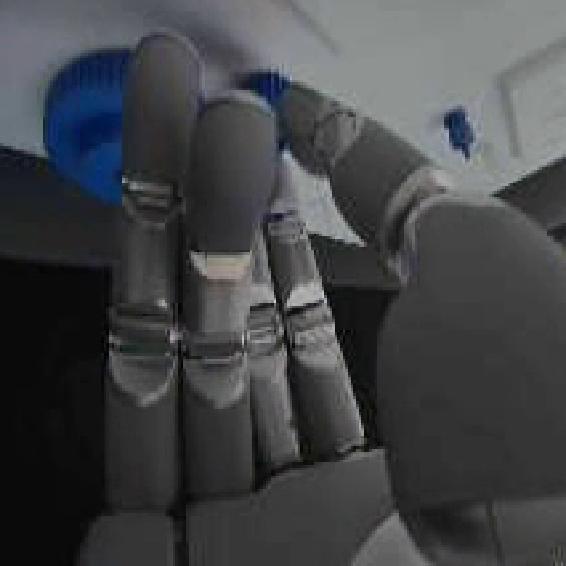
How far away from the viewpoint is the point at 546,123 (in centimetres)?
16.9

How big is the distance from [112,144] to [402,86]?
0.374 feet

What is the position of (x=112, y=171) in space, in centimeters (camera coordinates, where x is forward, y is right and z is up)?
(11.8, -6.0, 3.0)

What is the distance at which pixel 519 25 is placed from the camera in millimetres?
104

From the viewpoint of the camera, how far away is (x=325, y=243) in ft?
1.04

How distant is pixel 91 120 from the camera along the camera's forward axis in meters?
0.11

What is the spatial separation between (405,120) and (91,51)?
0.14 metres

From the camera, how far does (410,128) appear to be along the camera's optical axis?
6.57 inches

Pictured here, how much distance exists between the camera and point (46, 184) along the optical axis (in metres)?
0.16

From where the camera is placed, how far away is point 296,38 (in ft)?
0.35

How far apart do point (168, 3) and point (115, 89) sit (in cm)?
2.6

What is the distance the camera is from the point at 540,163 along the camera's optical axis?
237 millimetres

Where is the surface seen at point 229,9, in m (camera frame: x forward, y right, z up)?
(0.093, -0.018, 0.063)

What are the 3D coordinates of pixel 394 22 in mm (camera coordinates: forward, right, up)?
(100, 34, 69)

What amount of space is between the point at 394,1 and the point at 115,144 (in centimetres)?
9.4

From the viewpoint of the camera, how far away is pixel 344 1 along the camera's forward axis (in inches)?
3.53
